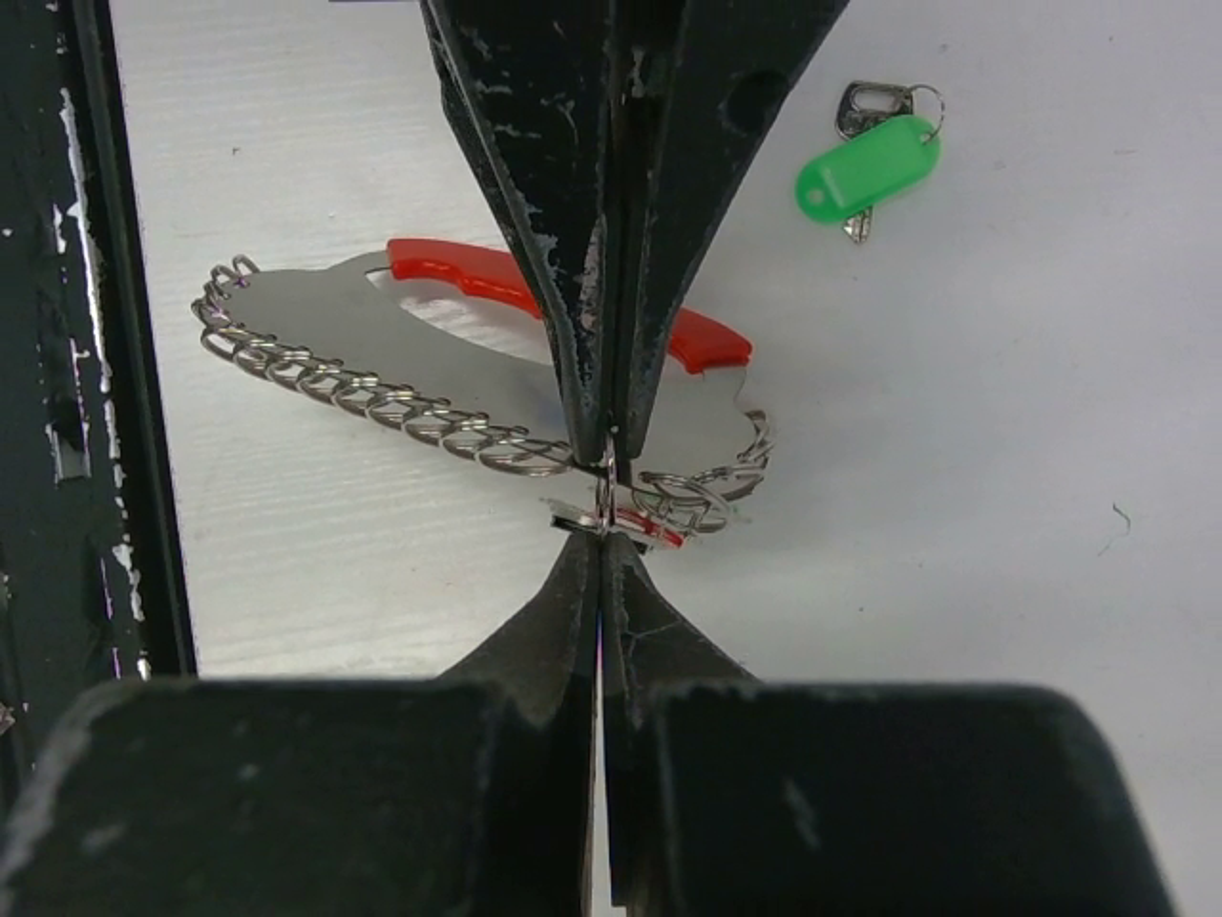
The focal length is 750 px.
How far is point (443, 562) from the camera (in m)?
0.24
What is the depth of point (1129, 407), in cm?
24.5
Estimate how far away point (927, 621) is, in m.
0.24
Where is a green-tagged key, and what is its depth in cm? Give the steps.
Position in the image: (884, 161)
Endpoints: (799, 205), (936, 133)
Apparent span = sqrt((936 - 799)**2 + (205 - 133)**2) = 155 px
Physical span ~ 4.9 cm
Distance = focal length * physical span / apparent span = 750 * 4.9 / 155 = 23.7 cm
